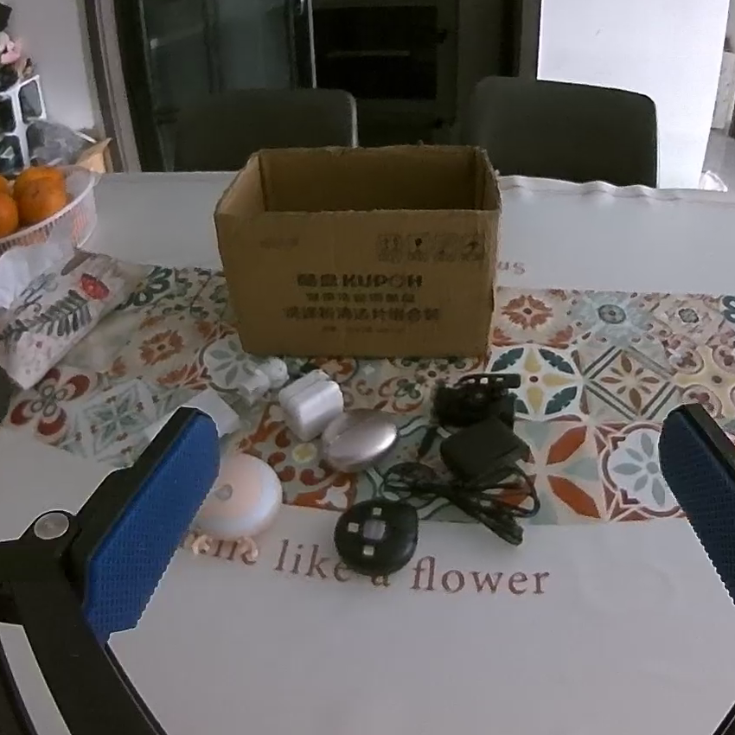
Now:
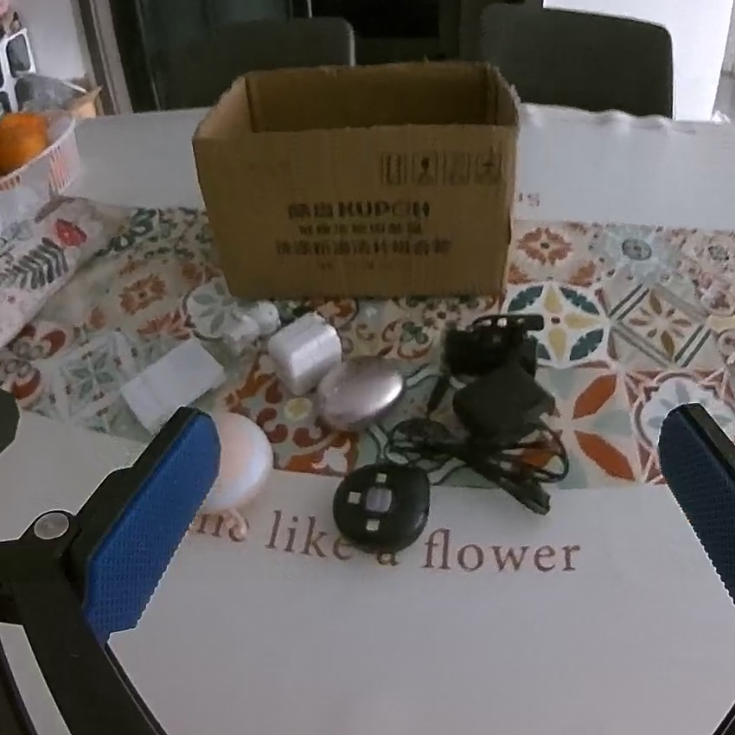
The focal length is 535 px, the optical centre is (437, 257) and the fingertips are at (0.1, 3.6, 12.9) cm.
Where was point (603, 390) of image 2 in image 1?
[574, 440]
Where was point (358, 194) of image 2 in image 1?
[359, 268]
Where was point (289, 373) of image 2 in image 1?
[297, 421]
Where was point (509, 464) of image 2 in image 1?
[489, 502]
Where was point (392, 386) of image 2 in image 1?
[387, 435]
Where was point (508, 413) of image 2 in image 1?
[488, 459]
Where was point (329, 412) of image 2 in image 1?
[331, 455]
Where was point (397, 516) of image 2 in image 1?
[389, 544]
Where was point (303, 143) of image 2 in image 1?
[311, 223]
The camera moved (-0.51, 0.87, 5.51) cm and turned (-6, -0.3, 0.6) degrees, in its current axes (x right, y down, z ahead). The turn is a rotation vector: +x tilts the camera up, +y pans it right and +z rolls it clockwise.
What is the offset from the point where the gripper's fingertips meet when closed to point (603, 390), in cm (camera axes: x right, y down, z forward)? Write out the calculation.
Same point in image 1: (574, 440)
Lens distortion: noticeable, but triangulation still works here
With the camera's turn undone = (574, 440) rotated by (6, 0.3, -0.6) degrees = (575, 378)
Parallax in x = 575 - 603 = -28 px
Pixels from centre = 575 - 437 = 138 px
Depth = (focal length * move right - pixels from centre * move ahead) / parallax = (535 * (-0.51) - 138 * 5.51) / (-28) = (-272.85 - 760.38) / (-28) = -1033.23 / (-28) = 36.9 cm
Right of the camera ≈ 12.1 cm
Down from the camera ≈ 9.7 cm
Offset = (right, down, depth) - fingertips = (12.1, 9.7, 36.9) - (0.1, 3.6, 12.9) = (12.0, 6.1, 24.0) cm
Between the fingers? no
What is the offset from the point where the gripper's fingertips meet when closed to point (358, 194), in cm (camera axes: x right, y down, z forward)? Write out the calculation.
Same point in image 1: (359, 268)
Lens distortion: small
With the camera's turn undone = (359, 268) rotated by (6, 0.3, -0.6) degrees = (361, 213)
Parallax in y = 213 - 194 = 19 px
Pixels from centre = 213 - 257 = -44 px
Depth = (focal length * move down - pixels from centre * move ahead) / parallax = (535 * 0.87 - (-44) * 5.51) / 19 = (465.45 - (-242.44)) / 19 = 707.89 / 19 = 37.3 cm
Right of the camera = (x - centre x) * depth / focal length = (358 - 437) * 37.3 / 535 = -5.5 cm
Down from the camera = (y - centre y) * depth / focal length = (194 - 257) * 37.3 / 535 = -4.4 cm
Offset = (right, down, depth) - fingertips = (-5.5, -4.4, 37.3) - (0.1, 3.6, 12.9) = (-5.6, -8.0, 24.4) cm
Between the fingers? no
